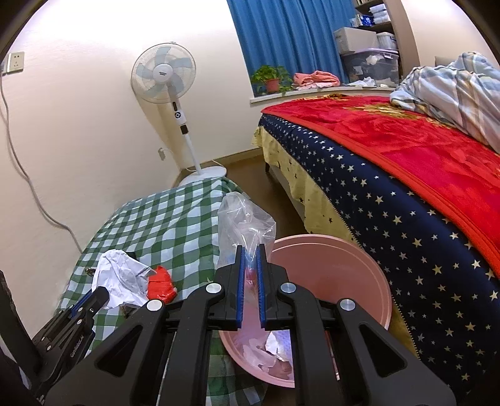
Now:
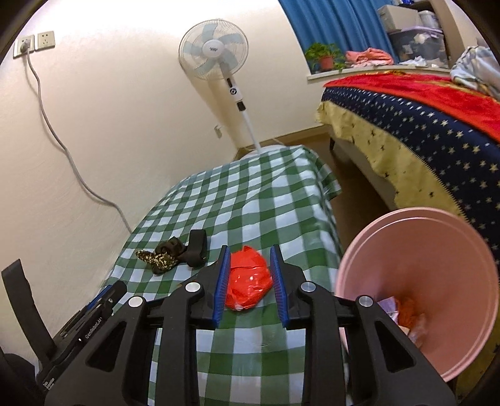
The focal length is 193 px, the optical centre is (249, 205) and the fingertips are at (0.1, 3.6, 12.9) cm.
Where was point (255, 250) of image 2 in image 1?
[165, 269]
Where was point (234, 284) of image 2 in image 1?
[149, 293]
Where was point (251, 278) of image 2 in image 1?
[159, 289]
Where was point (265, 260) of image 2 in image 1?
[171, 277]
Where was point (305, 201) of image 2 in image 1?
[208, 230]
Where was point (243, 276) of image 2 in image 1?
[155, 287]
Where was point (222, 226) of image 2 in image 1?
[148, 249]
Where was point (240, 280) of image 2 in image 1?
[153, 290]
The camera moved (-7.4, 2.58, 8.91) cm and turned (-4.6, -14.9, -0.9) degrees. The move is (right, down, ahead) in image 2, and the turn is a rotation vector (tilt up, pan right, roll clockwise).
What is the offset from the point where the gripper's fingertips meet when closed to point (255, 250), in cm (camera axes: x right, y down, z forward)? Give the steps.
Same point in image 1: (165, 269)
Lens distortion: too large to triangulate
Estimated depth ≈ 24.9 cm
Right of the camera ≈ 0.7 cm
Down from the camera ≈ 6.0 cm
From the fingertips = (right, down, depth) − fingertips = (0.7, 6.0, 24.9) − (0.1, 3.6, 12.9) = (0.6, 2.4, 12.0) cm
Is that point where the fingertips would close? no
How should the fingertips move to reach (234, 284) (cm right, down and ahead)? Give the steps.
Same point in image 1: (149, 293)
Lens distortion: too large to triangulate
Estimated depth ≈ 20.6 cm
Right of the camera ≈ -1.7 cm
Down from the camera ≈ 9.0 cm
From the fingertips = (right, down, depth) − fingertips = (-1.7, 9.0, 20.6) − (0.1, 3.6, 12.9) = (-1.8, 5.4, 7.7) cm
Is that point where the fingertips would close? no
